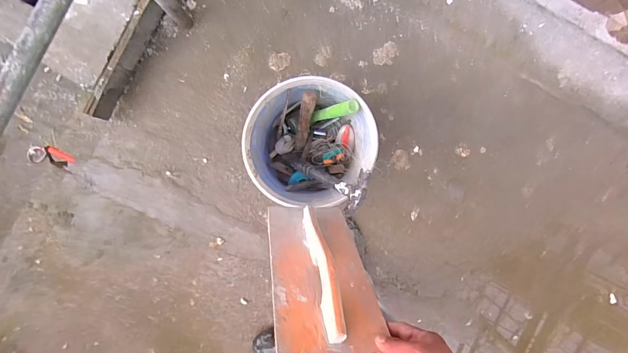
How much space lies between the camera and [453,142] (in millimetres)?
1127

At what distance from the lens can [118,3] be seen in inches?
37.38

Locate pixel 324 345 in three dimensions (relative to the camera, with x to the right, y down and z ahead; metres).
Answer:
(0.014, 0.227, 0.484)

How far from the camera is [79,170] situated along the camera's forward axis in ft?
3.631

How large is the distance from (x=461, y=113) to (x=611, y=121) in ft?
1.451

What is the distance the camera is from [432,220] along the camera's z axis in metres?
1.138

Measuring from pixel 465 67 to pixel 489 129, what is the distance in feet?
0.674

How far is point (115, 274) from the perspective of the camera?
1.176 m

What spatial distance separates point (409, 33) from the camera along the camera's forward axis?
1.089 meters

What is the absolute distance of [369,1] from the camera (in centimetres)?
109.0

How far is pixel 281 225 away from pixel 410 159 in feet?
1.921

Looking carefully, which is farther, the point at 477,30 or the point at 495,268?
the point at 495,268

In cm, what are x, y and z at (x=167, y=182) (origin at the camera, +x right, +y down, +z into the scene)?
(-45.5, 2.0, 111.7)

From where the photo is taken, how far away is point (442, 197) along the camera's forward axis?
113.2 cm

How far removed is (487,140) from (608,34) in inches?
15.65

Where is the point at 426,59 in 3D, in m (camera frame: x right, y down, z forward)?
(0.340, -0.355, 1.090)

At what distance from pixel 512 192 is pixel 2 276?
1.595 metres

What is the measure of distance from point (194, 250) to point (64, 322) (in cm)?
50.3

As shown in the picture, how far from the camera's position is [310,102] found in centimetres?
86.3
